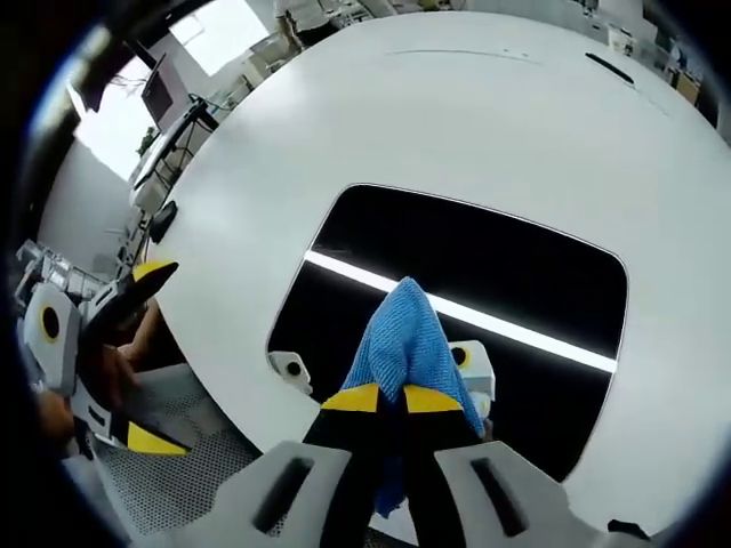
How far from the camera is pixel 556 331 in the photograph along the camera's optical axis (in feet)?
0.355

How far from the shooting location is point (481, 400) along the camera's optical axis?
0.107 meters

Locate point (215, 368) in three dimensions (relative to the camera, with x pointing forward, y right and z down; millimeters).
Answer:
(185, -159, 91)

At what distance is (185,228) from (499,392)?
0.462 metres

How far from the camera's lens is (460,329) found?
0.128 m

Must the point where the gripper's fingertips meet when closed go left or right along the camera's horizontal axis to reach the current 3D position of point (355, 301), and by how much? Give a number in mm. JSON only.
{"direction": "left", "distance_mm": 25}

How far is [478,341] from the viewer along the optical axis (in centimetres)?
12.3

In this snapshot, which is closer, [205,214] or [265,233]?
[265,233]

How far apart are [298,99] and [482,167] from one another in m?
0.360

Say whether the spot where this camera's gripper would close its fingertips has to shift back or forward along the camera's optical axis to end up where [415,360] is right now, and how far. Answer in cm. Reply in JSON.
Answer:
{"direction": "back", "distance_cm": 2.2}

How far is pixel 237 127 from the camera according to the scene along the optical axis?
40.3 centimetres

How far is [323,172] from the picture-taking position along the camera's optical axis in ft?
0.716

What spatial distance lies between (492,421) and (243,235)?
0.271 metres

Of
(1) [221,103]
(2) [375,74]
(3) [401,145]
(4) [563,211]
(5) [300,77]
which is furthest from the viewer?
(1) [221,103]

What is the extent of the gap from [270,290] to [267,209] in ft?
0.309

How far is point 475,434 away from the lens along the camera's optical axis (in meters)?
0.063

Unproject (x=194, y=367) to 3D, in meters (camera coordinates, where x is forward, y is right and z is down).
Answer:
(0.197, -0.203, 0.101)

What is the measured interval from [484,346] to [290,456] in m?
0.110

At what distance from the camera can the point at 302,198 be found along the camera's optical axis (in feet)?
0.705

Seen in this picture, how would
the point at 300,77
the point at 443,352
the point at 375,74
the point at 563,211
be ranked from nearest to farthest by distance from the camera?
the point at 443,352 → the point at 563,211 → the point at 375,74 → the point at 300,77

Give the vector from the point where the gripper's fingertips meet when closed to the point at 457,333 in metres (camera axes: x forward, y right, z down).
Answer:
(0.001, 0.034, -0.023)

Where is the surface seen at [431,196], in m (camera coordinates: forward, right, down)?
(0.165, 0.039, -0.058)

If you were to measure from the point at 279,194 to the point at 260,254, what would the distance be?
0.069 m

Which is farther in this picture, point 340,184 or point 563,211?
point 340,184

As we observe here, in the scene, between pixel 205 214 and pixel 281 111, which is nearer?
pixel 205 214

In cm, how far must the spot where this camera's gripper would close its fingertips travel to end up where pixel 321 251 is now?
10.5

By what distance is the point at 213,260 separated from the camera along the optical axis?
236mm
